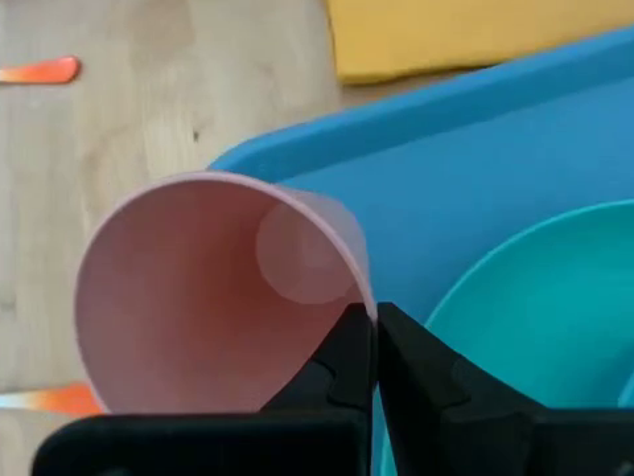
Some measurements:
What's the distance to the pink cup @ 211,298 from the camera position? 14.9cm
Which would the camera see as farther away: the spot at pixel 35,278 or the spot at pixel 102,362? the spot at pixel 35,278
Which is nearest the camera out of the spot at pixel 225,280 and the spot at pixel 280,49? the spot at pixel 225,280
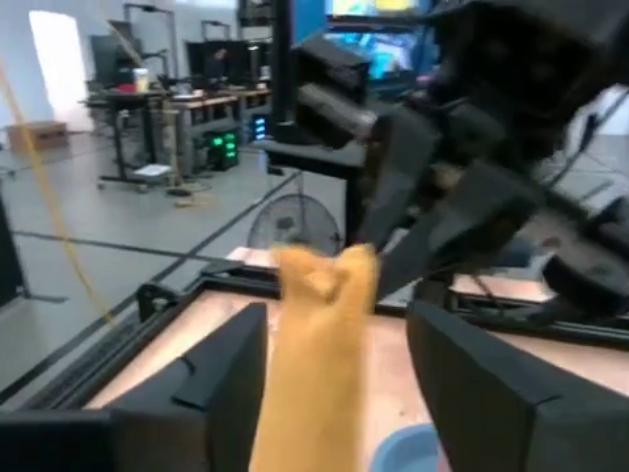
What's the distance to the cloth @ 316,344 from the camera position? 14.9cm
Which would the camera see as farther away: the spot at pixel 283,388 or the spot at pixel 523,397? the spot at pixel 283,388
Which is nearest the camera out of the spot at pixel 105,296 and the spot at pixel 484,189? the spot at pixel 484,189
